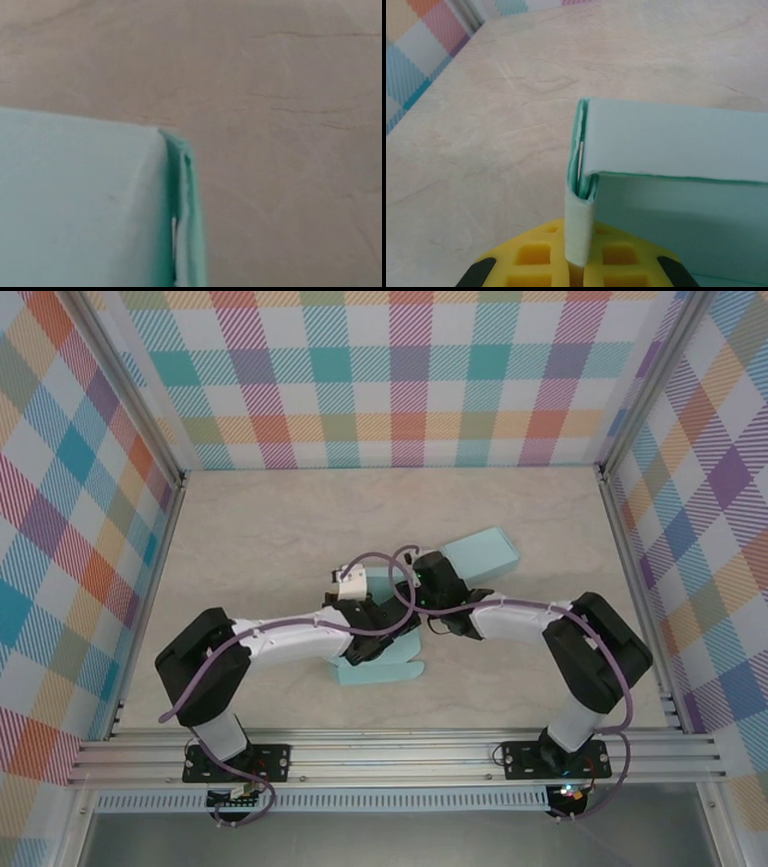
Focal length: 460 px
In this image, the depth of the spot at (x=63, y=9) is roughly 9 inches.
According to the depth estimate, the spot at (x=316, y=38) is 7 inches from the camera.
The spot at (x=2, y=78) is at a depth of 9 inches.
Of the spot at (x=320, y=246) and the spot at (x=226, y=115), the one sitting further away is the spot at (x=226, y=115).
